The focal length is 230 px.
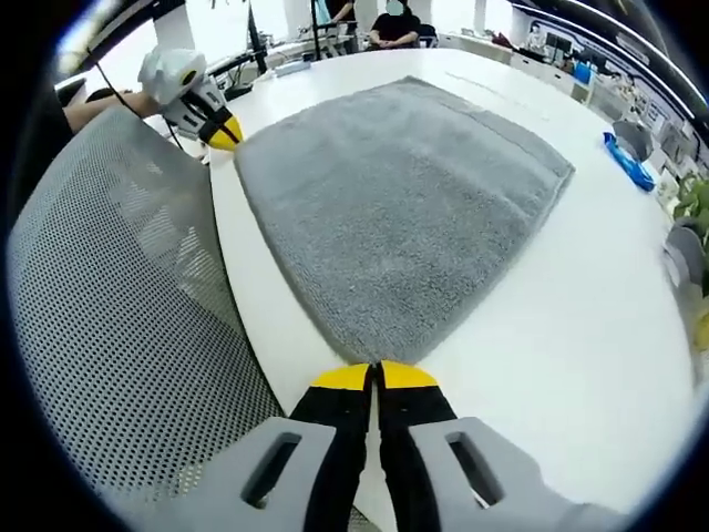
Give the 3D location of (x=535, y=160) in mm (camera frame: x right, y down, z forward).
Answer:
(212, -125, 221)

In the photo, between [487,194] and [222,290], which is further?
[487,194]

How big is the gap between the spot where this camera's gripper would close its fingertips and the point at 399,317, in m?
0.024

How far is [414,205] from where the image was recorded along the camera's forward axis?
7.28 inches

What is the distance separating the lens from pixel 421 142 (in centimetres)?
23.4

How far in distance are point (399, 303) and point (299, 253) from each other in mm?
81

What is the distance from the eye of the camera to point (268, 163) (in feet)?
0.788

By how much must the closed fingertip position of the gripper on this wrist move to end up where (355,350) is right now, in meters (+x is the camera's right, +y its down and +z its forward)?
(-0.019, -0.001, 0.003)

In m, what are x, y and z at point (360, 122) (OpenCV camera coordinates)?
(-0.009, -0.178, 0.269)

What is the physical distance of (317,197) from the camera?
19.8 cm

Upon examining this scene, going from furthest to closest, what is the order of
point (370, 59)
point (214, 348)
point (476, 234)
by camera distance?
point (370, 59) > point (476, 234) > point (214, 348)

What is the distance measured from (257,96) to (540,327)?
2.182 feet

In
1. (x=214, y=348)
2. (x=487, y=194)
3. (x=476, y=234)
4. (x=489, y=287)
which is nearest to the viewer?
(x=214, y=348)

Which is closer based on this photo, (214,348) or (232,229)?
(214,348)

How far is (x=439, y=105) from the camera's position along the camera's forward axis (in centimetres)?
30.0

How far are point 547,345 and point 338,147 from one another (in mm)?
268

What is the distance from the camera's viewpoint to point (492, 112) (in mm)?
293

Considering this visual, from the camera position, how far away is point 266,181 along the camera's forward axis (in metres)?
0.222

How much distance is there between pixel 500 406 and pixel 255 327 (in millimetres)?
167

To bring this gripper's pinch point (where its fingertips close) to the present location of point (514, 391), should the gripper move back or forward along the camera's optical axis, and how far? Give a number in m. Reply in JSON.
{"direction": "back", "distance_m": 0.021}

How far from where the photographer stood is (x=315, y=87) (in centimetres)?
39.7

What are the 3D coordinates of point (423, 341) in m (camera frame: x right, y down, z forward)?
(0.033, 0.049, 0.130)

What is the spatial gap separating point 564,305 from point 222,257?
291mm

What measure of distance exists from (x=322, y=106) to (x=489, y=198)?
0.295m

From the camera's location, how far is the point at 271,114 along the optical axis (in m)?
0.331

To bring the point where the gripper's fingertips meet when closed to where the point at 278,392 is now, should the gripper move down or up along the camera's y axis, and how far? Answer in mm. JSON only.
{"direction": "down", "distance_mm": 27}

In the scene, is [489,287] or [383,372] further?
[489,287]
